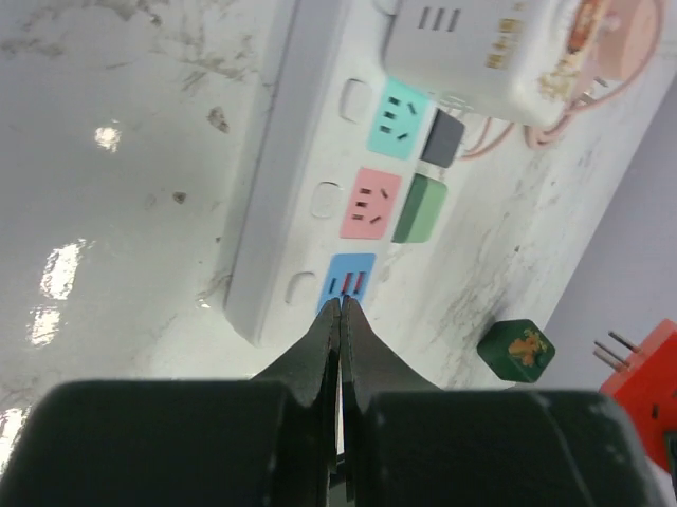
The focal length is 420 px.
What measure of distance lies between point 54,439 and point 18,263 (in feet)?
0.432

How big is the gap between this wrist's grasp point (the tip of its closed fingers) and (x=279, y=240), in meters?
0.041

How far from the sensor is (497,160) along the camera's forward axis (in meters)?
0.344

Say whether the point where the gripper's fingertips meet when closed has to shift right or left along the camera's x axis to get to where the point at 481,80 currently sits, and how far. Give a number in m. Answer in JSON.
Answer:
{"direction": "right", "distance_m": 0.048}

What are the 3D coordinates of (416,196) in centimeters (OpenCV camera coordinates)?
(3.9, -3.2, 22.8)

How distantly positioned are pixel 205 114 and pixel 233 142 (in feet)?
0.054

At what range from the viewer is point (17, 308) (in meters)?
0.137

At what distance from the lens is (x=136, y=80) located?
0.135m

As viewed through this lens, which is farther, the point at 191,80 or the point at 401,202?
the point at 401,202

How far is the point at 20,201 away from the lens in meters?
0.126

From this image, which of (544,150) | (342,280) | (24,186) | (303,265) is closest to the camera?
(24,186)

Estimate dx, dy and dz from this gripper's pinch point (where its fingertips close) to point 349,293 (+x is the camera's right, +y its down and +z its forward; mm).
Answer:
(4, 1, 67)

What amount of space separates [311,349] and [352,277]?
0.117 meters

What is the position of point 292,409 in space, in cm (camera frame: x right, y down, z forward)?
(-0.5, 1.5, 4.0)

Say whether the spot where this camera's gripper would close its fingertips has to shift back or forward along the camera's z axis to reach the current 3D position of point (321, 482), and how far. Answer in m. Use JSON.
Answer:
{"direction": "back", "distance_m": 0.082}

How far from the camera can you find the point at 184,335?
0.190 m

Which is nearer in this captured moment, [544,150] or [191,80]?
[191,80]

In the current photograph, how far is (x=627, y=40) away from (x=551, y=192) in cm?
16.4

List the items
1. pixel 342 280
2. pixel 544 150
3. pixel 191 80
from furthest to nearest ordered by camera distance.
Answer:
pixel 544 150, pixel 342 280, pixel 191 80

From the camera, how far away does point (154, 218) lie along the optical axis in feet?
0.519

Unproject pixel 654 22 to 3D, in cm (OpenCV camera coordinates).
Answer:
(30.1, -22.7, 40.0)

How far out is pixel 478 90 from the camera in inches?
5.59

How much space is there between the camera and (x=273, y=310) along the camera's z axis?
0.591 ft

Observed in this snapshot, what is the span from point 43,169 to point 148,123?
36mm

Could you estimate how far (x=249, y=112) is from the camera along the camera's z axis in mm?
168

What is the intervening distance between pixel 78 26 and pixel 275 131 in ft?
0.238
